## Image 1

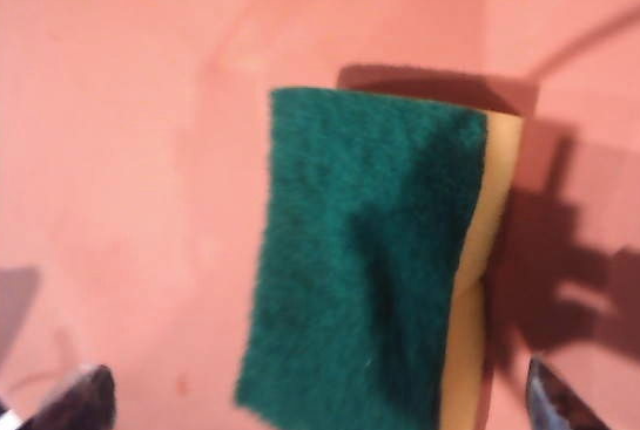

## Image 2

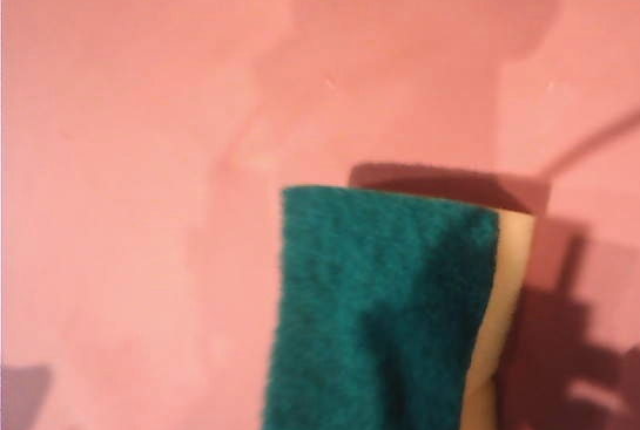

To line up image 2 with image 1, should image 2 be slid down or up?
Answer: Up.
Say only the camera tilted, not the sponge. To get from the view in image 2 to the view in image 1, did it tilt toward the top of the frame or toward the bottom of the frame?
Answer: Toward the bottom of the frame.
